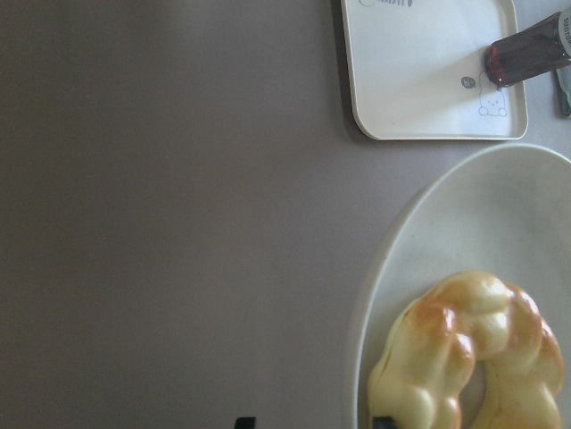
Estimate the distance between the camera and the spot at <508, 318>. Report lengths in cm. Just the number. 18.1
Say the depth of the spot at <256, 197>. Report lengths in cm. Just the number. 40.4
Which is closer to where the photo was taken from, the spot at <132, 46> or the spot at <388, 82>? spot at <132, 46>
Pick the nearer of the spot at <256, 170> and the spot at <368, 315>. spot at <368, 315>
